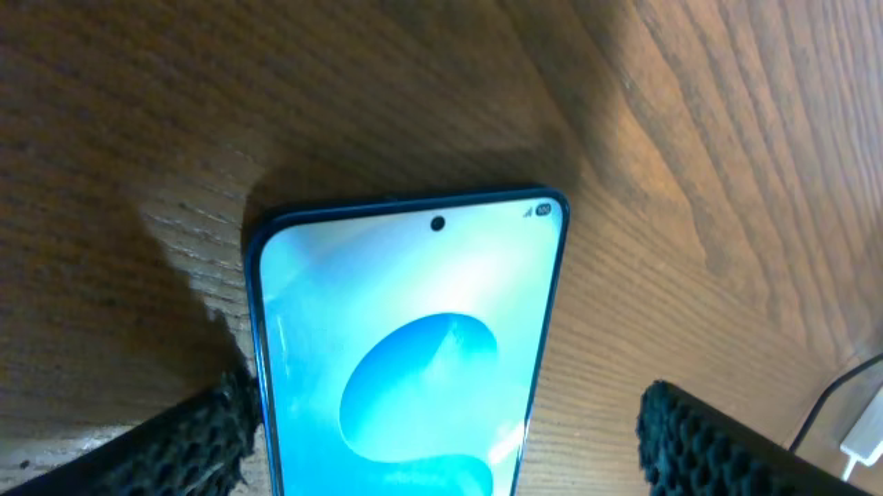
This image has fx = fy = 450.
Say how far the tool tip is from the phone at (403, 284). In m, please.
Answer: 0.027 meters
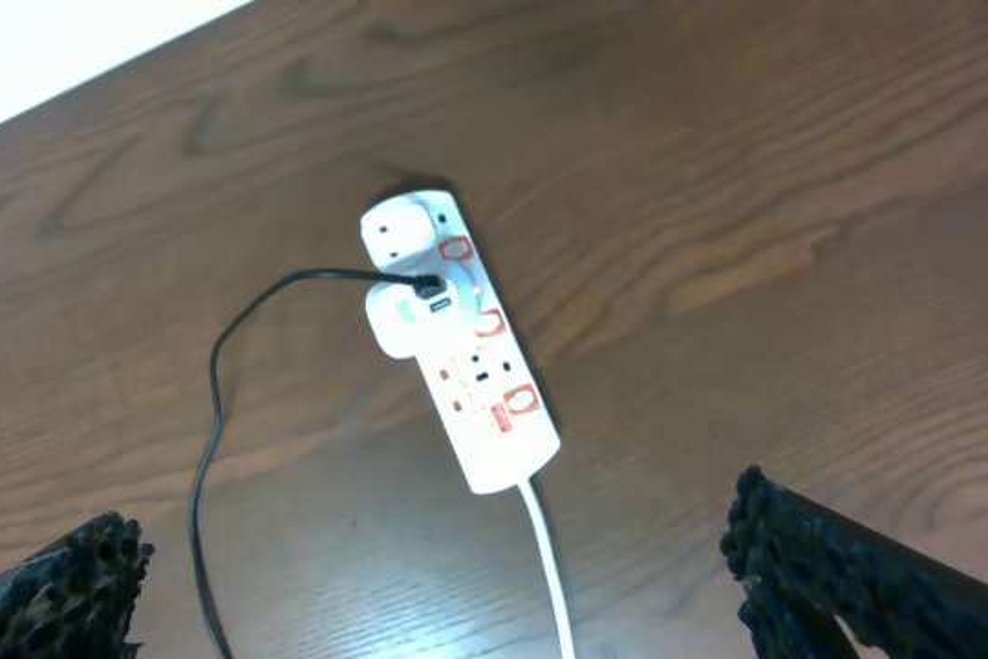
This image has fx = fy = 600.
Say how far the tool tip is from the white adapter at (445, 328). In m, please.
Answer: 0.275 meters
